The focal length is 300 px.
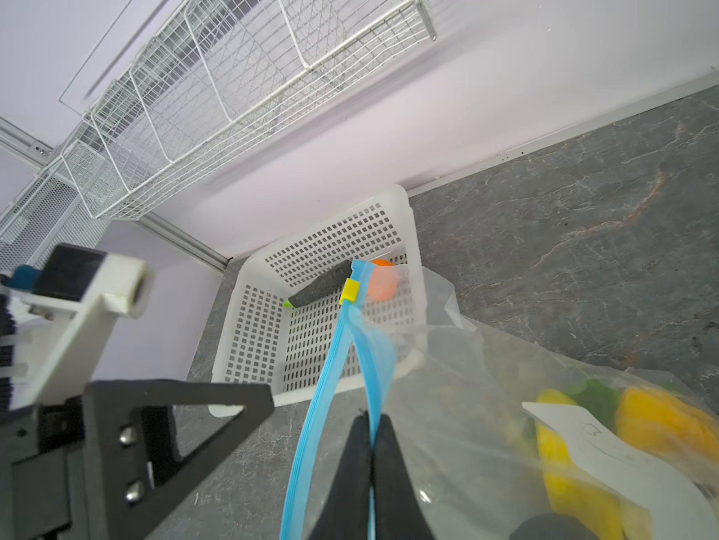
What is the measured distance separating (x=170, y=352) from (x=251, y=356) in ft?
1.180

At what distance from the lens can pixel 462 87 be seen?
0.434 metres

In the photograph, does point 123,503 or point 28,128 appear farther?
point 28,128

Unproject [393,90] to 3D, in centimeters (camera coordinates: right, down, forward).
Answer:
(5.3, -25.6, 45.1)

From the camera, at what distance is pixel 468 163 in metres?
0.534

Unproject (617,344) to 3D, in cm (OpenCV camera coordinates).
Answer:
(26.2, 7.0, 30.1)

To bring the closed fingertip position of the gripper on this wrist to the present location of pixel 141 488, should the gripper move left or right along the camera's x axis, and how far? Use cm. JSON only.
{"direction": "left", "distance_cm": 9.3}

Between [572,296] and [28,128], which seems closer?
[572,296]

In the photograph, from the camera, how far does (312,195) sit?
25.58 inches

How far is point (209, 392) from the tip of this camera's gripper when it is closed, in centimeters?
10.0

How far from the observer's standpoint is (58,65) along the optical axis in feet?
1.525

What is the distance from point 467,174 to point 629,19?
256 millimetres

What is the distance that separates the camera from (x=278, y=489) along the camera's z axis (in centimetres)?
44.6

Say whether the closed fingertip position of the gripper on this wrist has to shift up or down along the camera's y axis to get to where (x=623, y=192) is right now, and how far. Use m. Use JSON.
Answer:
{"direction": "up", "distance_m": 0.137}

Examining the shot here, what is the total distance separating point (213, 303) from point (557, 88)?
828mm

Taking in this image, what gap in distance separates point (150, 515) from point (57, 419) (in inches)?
2.24

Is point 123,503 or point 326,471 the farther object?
point 326,471

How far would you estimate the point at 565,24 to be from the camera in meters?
0.358

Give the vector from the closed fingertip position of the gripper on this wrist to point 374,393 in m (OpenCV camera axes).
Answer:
(0.002, -0.013, -0.006)

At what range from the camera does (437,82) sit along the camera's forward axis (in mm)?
433

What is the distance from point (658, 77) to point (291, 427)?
704 mm

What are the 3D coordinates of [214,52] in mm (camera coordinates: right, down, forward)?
(-199, -281, 416)

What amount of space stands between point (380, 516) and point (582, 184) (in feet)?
1.541

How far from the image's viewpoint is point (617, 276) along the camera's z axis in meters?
0.325

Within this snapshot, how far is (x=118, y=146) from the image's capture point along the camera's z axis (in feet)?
1.811

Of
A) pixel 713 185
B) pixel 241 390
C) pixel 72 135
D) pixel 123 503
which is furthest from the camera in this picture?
pixel 72 135

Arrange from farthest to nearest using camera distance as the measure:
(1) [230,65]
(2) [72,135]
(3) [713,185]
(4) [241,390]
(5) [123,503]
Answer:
(2) [72,135] > (1) [230,65] > (3) [713,185] > (4) [241,390] > (5) [123,503]
